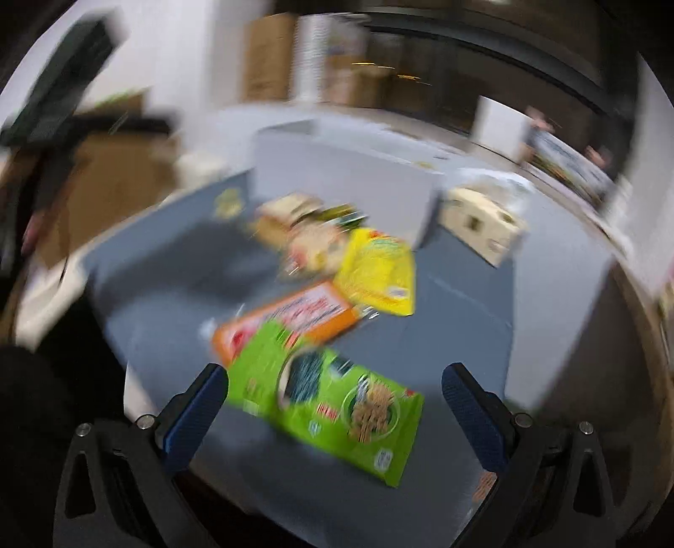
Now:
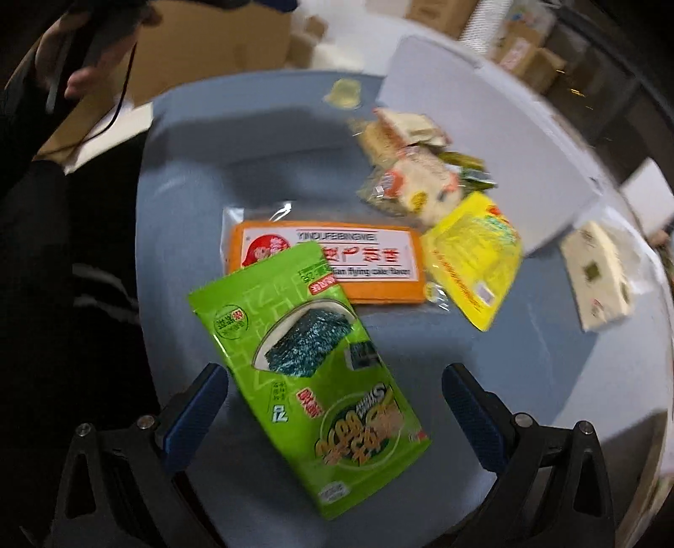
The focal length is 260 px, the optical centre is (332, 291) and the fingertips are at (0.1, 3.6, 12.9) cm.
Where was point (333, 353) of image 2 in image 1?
[322, 374]
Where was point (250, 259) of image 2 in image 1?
[238, 348]
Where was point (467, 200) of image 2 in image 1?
[352, 239]
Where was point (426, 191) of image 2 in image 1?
[321, 250]
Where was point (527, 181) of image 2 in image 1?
[387, 199]
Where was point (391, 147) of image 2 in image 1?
[282, 232]
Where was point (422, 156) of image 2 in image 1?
[307, 226]
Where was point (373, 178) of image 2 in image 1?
[282, 262]
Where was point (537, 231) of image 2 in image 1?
[413, 227]
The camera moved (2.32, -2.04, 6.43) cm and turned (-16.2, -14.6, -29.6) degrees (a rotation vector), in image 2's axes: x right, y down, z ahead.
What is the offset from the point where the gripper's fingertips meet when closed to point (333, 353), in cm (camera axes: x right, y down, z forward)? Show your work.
Match in image 1: (322, 374)
Lens distortion: small
Without the rotation = (322, 374) rotated by (16.2, 14.6, 29.6) degrees = (365, 302)
Disparity in y = 302 − 353 = -51 px
Pixels from centre = 302 − 291 = 11 px
Depth = (focal length × move down − pixels from centre × move ahead) ÷ disparity = (260 × (-2.04) − 11 × 6.43) ÷ (-51) = (-530.4 − 70.73) ÷ (-51) = -601.13 ÷ (-51) = 11.8 cm
Right of the camera = (x − centre x) × depth ÷ focal length = (333 − 332) × 11.8 ÷ 260 = 0.0 cm
Down from the camera = (y − centre y) × depth ÷ focal length = (353 − 291) × 11.8 ÷ 260 = 2.8 cm
From the fingertips = (right, down, depth) − fingertips = (0.0, 2.8, 11.8) − (0.1, 3.6, 12.9) = (-0.1, -0.8, -1.1) cm
Between the fingers? maybe
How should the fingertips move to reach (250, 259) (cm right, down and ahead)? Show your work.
Match in image 1: (238, 348)
Lens distortion: too large to triangulate
Estimated depth ≈ 14.0 cm
Right of the camera ≈ -4.6 cm
Down from the camera ≈ -1.8 cm
From the fingertips = (right, down, depth) − fingertips = (-4.6, -1.8, 14.0) − (0.1, 3.6, 12.9) = (-4.7, -5.4, 1.1) cm
Between the fingers? no
